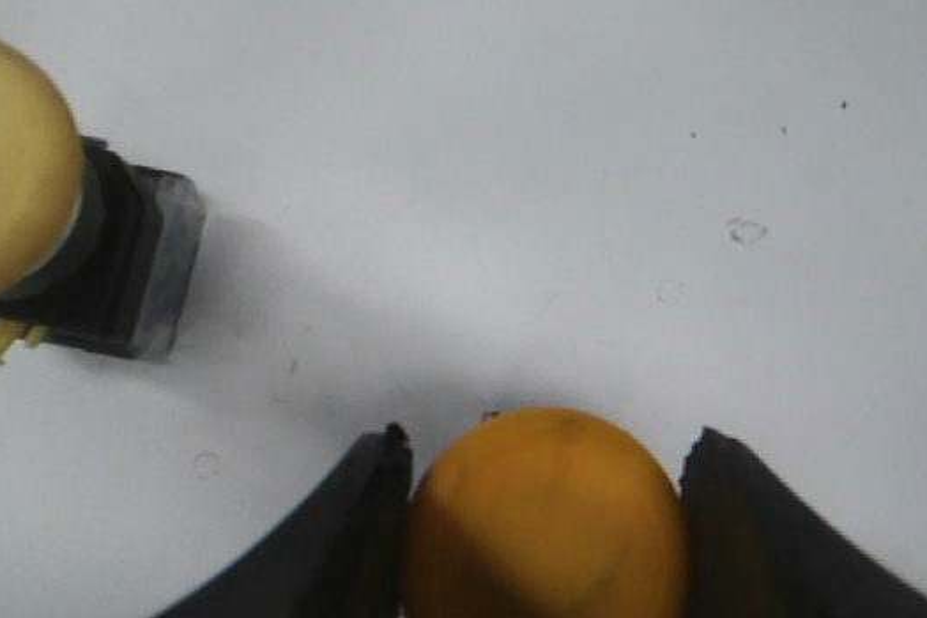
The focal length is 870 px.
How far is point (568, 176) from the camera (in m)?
0.199
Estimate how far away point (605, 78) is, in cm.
20.4
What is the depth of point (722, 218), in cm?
20.2
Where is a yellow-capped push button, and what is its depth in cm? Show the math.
Location: (30, 142)
Opposite edges: (32, 62), (32, 271)
Span in pixels = 271 − 62 = 209 px
Real span ≈ 2.7 cm
Depth = focal length × real span ÷ span in pixels = 870 × 2.7 ÷ 209 = 11.2 cm
